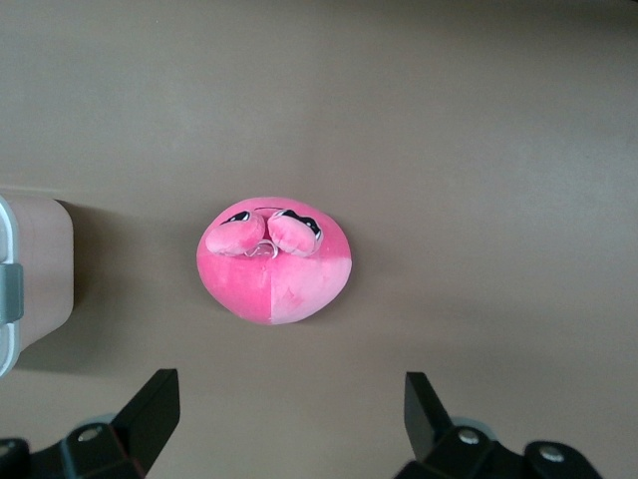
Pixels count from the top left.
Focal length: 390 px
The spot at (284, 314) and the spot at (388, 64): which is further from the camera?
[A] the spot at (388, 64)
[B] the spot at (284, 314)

A

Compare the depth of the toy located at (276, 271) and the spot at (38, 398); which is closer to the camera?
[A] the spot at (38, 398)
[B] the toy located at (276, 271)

B

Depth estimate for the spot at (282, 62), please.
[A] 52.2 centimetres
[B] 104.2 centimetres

A

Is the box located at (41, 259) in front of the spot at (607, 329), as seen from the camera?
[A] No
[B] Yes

B

